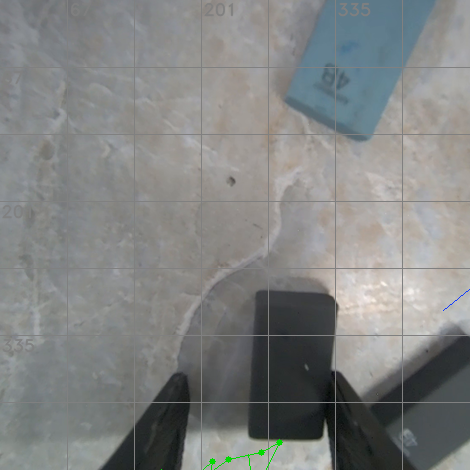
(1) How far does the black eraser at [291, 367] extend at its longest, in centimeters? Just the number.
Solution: 4.5
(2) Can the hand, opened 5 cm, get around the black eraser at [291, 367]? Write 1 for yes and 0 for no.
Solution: 1
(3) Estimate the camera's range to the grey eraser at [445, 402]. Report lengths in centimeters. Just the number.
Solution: 9.0
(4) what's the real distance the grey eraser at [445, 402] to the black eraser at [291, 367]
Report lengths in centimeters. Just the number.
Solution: 5.2
